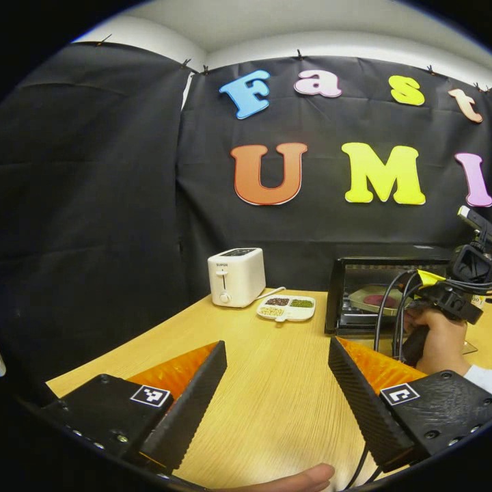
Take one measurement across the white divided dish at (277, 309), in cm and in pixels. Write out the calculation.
Physical size ≈ 15.1 cm
Edge pixels: (256, 308), (314, 308)
Size in the image = 314 − 256 = 58 px
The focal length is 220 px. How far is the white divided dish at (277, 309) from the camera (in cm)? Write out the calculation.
Distance = focal length × physical size ÷ size in the image = 220 × 15.1 ÷ 58 = 57.3 cm
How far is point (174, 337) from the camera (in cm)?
41.1
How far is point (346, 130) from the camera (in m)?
0.72
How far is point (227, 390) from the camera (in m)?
0.26
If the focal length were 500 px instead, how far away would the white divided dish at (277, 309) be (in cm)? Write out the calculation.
Distance = focal length × physical size ÷ size in the image = 500 × 15.1 ÷ 58 = 130.2 cm
